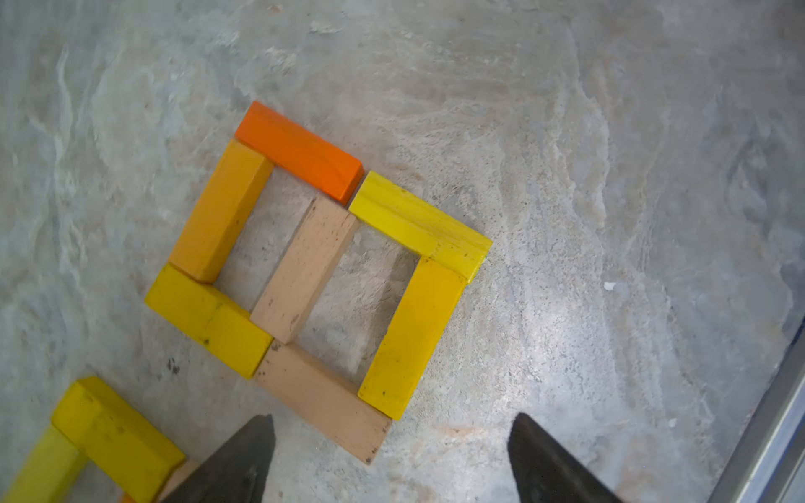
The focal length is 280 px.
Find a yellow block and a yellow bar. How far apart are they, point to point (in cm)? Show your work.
Yellow block: pixel (434, 289), depth ≈ 16.8 cm
Yellow bar: pixel (188, 302), depth ≈ 18.4 cm
Offset across the image ≈ 15.8 cm
Depth offset = 18.4 - 16.8 = 1.6 cm
Total distance = sqrt(offset across the image^2 + depth offset^2) = sqrt(15.8^2 + 1.6^2) = 15.9 cm
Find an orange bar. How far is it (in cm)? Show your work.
Position in the image: (317, 161)
Edges: (244, 117), (357, 186)
Apparent size = sqrt((357 - 244)^2 + (186 - 117)^2) = 132 px
Actual size ≈ 8.9 cm
Distance = focal length * actual size / apparent size = 280 * 8.9 / 132 = 18.9 cm
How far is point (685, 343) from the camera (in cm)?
16.9
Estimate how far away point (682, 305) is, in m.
0.17
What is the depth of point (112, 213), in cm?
20.5
